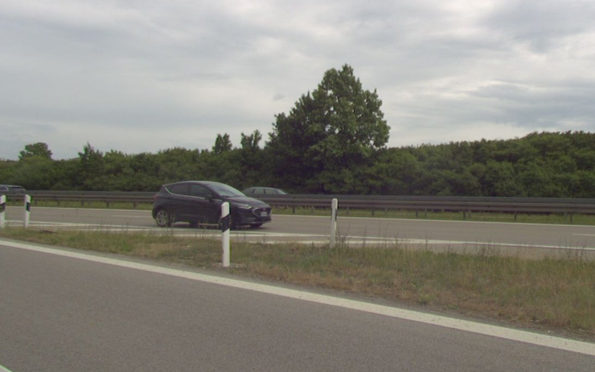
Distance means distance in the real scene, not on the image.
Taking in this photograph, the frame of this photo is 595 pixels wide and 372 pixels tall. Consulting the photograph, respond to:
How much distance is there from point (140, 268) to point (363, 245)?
17.0 ft

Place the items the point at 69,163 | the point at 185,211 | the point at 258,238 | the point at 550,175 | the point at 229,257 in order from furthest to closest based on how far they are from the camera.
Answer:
the point at 69,163 → the point at 550,175 → the point at 185,211 → the point at 258,238 → the point at 229,257

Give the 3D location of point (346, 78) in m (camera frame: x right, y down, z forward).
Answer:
(4.44, -9.28, 47.92)

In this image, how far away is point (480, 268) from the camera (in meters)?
8.69

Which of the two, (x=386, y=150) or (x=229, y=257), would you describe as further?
(x=386, y=150)

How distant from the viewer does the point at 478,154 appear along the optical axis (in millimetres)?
42767

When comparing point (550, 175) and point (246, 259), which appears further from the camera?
point (550, 175)

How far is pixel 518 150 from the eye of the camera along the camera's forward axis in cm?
4047

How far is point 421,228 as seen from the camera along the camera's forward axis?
58.2 feet

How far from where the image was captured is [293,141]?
51.0 meters

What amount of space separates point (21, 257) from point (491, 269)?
9.10 meters

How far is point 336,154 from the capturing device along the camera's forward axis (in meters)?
45.4

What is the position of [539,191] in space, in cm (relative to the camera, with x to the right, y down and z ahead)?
(1656, 36, 3603)

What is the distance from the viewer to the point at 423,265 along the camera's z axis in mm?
9072

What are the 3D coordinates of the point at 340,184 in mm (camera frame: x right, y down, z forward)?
(3596, -119, 45199)

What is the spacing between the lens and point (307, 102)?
4787 cm

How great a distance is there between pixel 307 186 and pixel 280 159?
331 centimetres

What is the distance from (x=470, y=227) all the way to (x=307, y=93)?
3374cm

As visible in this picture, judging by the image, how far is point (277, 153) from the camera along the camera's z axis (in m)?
48.0

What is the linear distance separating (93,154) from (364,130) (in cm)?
2965

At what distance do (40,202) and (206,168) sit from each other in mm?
18507

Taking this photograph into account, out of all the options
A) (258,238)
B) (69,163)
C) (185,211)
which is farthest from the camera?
(69,163)

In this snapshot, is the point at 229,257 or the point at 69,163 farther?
the point at 69,163
